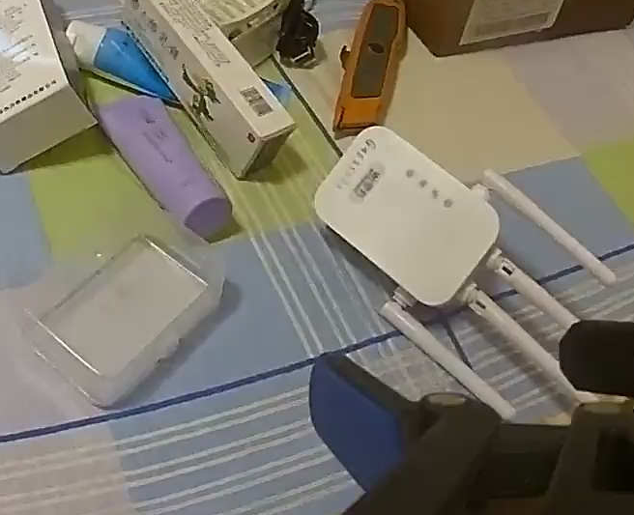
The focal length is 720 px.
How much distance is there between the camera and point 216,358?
32.4cm

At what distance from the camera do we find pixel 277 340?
0.339 m

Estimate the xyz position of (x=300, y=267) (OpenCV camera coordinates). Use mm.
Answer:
(-8, 5, 367)

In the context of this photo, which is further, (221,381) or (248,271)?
(248,271)

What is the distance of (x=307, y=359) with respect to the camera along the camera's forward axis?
0.337 metres

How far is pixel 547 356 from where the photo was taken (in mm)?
361

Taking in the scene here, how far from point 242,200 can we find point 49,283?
0.370 ft

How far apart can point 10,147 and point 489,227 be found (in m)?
0.240

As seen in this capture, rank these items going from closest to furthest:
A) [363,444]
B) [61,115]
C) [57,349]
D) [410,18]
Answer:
[363,444], [57,349], [61,115], [410,18]

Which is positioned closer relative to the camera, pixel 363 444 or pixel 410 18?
pixel 363 444

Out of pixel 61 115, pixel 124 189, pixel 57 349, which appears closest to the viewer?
pixel 57 349

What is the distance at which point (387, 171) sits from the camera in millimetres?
350

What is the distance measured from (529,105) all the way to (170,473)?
1.161ft

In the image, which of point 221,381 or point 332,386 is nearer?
point 332,386

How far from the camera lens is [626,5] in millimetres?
569

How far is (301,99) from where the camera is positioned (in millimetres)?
445

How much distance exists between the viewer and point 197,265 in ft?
1.152

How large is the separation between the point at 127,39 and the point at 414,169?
0.619 feet

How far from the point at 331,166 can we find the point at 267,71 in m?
0.088

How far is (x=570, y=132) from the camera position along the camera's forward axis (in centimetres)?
48.9

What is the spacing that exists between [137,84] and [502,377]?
260 millimetres

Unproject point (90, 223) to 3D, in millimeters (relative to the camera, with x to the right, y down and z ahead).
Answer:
(-113, -17, 349)

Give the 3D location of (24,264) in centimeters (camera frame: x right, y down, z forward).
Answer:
(-13.9, 0.4, 32.5)
